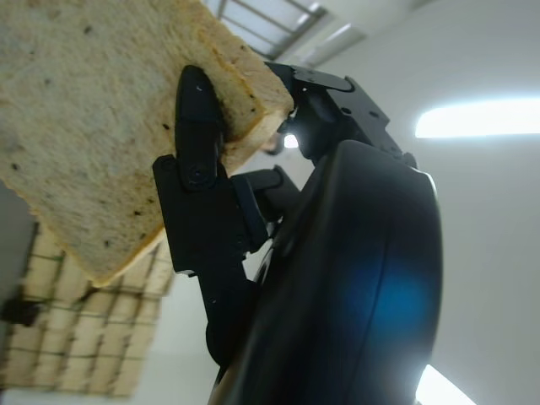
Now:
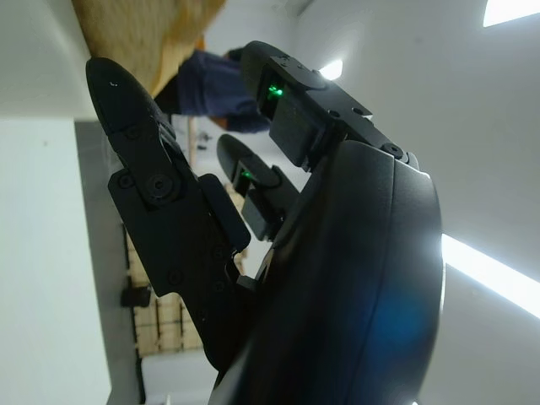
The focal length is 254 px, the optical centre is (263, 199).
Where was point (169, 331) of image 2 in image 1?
[48, 363]
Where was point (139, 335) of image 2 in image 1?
[11, 359]
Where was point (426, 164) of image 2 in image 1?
hidden
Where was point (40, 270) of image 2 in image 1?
out of view
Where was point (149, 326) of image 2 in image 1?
[27, 352]
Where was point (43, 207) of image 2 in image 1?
out of view
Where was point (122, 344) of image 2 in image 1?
out of view
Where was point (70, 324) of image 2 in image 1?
out of view
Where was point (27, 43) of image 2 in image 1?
out of view
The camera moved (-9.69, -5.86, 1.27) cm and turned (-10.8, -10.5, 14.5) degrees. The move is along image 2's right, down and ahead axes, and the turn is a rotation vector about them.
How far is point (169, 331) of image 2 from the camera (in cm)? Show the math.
Match in image 1: (48, 363)
Lens distortion: too large to triangulate
Depth ≈ 332.8 cm
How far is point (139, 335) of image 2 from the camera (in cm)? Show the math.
Match in image 1: (11, 359)
Lens distortion: too large to triangulate
Depth ≈ 325.3 cm
